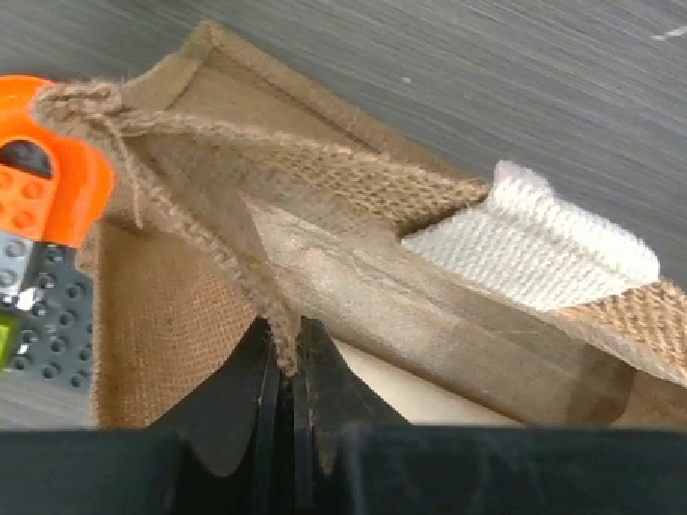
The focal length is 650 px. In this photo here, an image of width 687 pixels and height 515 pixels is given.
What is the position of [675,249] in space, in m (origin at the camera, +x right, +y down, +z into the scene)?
(0.202, -0.005, 0.410)

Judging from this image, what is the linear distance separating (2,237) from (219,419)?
0.28m

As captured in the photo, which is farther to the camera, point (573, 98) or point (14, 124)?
point (573, 98)

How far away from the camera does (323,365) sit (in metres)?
0.11

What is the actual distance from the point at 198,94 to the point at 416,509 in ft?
1.12

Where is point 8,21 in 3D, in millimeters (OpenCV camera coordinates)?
(-179, -126, 331)

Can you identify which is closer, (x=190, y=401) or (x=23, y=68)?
(x=190, y=401)

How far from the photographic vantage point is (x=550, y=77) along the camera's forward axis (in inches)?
15.04

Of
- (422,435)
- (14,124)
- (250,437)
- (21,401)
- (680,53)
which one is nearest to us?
(422,435)

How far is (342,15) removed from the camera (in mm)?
358

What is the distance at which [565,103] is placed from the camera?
1.266 ft

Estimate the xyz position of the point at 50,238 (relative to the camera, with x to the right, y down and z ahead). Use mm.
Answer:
(-153, -10, 328)

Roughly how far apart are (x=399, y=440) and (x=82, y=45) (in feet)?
1.17

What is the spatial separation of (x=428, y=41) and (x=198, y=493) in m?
0.36

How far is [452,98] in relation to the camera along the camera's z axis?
375mm

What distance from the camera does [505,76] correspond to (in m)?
0.38

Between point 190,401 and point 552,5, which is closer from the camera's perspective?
point 190,401

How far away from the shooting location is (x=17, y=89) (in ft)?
1.02

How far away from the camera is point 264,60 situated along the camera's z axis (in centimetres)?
35.2

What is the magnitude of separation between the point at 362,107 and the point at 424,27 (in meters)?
0.06

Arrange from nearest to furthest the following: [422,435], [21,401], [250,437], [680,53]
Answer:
[422,435] < [250,437] < [21,401] < [680,53]

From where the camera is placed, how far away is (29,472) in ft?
0.11

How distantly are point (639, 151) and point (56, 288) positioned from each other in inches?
13.62
